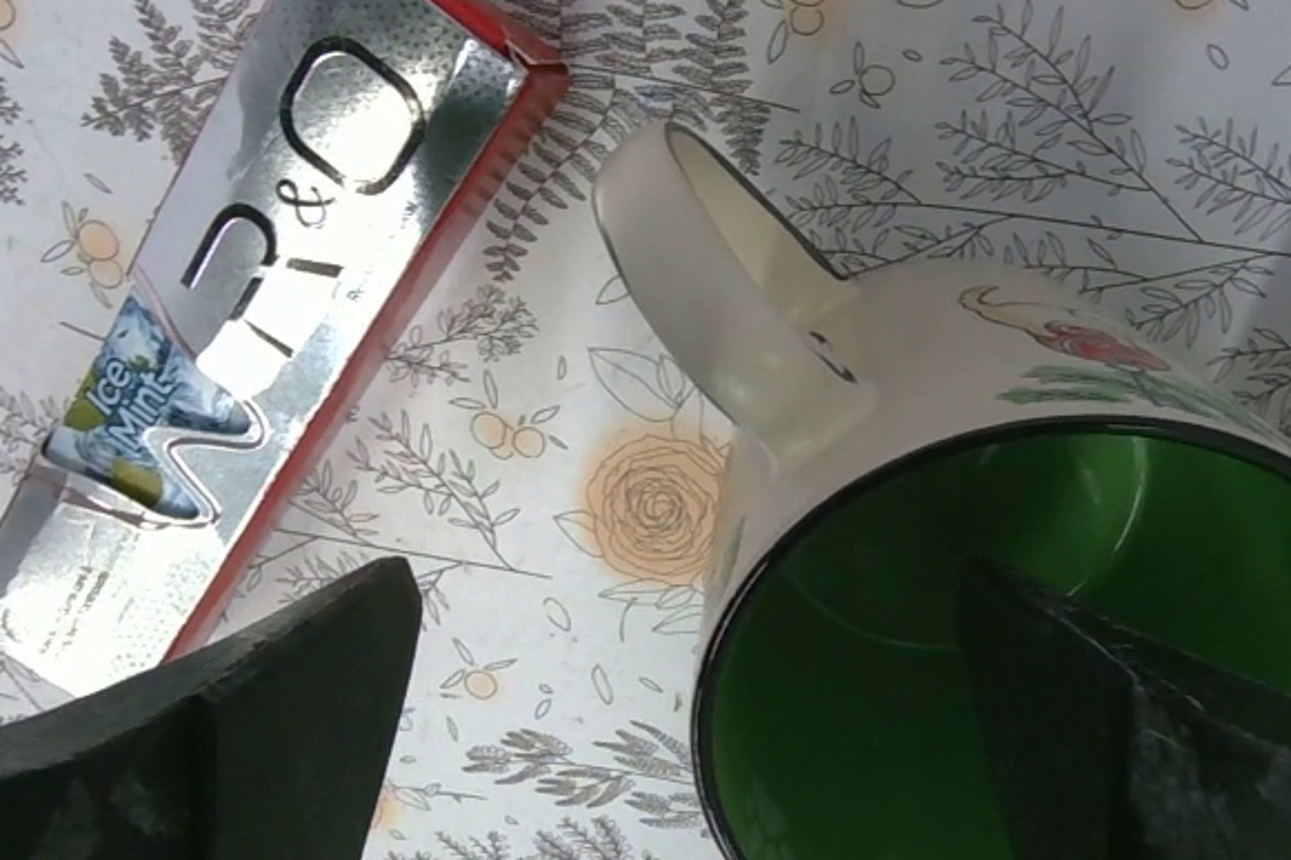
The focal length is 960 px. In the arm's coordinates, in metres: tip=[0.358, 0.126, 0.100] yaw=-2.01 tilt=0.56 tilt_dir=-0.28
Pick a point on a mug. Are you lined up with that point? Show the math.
Mug: pixel (965, 423)
Spot straight below the gripper: (723, 414)
Offset right in the picture ≈ 0.037 m
Offset up in the picture ≈ 0.031 m
Picture right, in the arm's axes = (cos(yaw), sin(yaw)) = (cos(-2.01), sin(-2.01)) = (-0.425, -0.905)
Picture up, in the arm's axes = (-sin(yaw), cos(yaw)) = (0.905, -0.425)
Move = offset right × picture right + offset up × picture up = 0.037 × (-0.425, -0.905) + 0.031 × (0.905, -0.425) = (0.012, -0.047) m
New position = tip + move = (0.358, 0.126) + (0.012, -0.047) = (0.370, 0.079) m
Length of the move = √(0.012² + (-0.047)²) = 0.049 m
Lined up (within 0.02 m)? 0.049 ≥ 0.02, so no
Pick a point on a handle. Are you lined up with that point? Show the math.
Handle: pixel (729, 281)
Spot straight below the gripper: (723, 414)
Offset right in the picture ≈ 0.007 m
Offset up in the picture ≈ 0.045 m
Picture right, in the arm's axes = (cos(yaw), sin(yaw)) = (cos(-2.01), sin(-2.01)) = (-0.425, -0.905)
Picture up, in the arm's axes = (-sin(yaw), cos(yaw)) = (0.905, -0.425)
Move = offset right × picture right + offset up × picture up = 0.007 × (-0.425, -0.905) + 0.045 × (0.905, -0.425) = (0.038, -0.025) m
New position = tip + move = (0.358, 0.126) + (0.038, -0.025) = (0.396, 0.101) m
Length of the move = √(0.038² + (-0.025)²) = 0.045 m
Lined up (within 0.02 m)? 0.045 ≥ 0.02, so no
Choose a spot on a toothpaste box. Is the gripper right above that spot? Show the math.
Toothpaste box: pixel (387, 92)
Spot straight below the gripper: (723, 414)
Offset right in the picture ≈ -0.057 m
Offset up in the picture ≈ 0.073 m
Picture right, in the arm's axes = (cos(yaw), sin(yaw)) = (cos(-2.01), sin(-2.01)) = (-0.425, -0.905)
Picture up, in the arm's axes = (-sin(yaw), cos(yaw)) = (0.905, -0.425)
Move = offset right × picture right + offset up × picture up = -0.057 × (-0.425, -0.905) + 0.073 × (0.905, -0.425) = (0.090, 0.021) m
New position = tip + move = (0.358, 0.126) + (0.090, 0.021) = (0.448, 0.147) m
Length of the move = √(0.090² + 0.021²) = 0.092 m
Lined up (within 0.02 m)? 0.092 ≥ 0.02, so no
